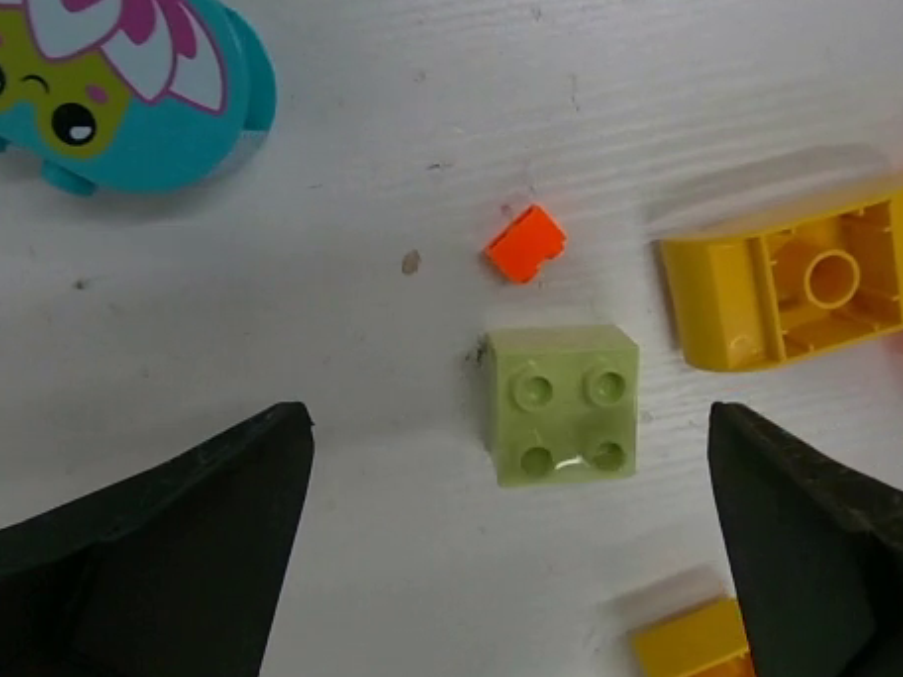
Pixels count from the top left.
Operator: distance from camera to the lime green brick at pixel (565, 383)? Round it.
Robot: 17 cm.
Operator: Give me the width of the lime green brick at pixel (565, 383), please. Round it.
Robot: 3 cm.
